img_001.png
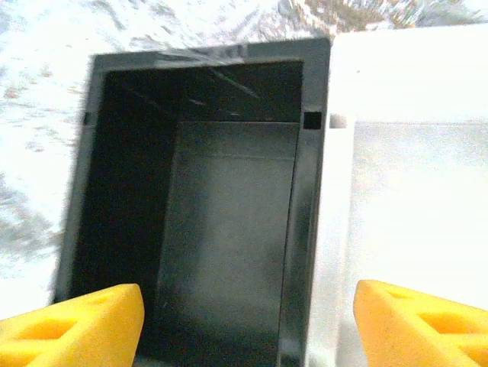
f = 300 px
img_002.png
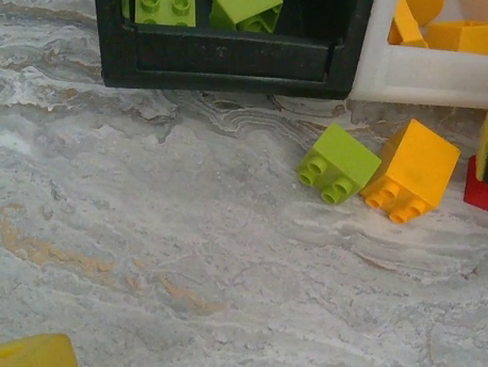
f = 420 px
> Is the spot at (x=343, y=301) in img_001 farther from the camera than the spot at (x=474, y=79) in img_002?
No.
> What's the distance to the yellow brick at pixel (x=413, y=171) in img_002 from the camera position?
0.204 m.
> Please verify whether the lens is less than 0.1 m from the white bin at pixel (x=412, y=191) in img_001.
No.
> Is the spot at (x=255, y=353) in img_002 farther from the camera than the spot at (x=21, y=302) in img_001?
No.
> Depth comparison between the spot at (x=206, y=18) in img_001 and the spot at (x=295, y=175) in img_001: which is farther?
The spot at (x=206, y=18) in img_001.
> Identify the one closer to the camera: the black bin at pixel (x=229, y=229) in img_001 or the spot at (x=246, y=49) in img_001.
The spot at (x=246, y=49) in img_001.
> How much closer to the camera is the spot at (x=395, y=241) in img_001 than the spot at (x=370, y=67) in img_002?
0.038 m.
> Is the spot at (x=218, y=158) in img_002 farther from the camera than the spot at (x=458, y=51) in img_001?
Yes.
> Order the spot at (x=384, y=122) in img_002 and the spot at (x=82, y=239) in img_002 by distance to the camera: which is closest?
The spot at (x=82, y=239) in img_002.
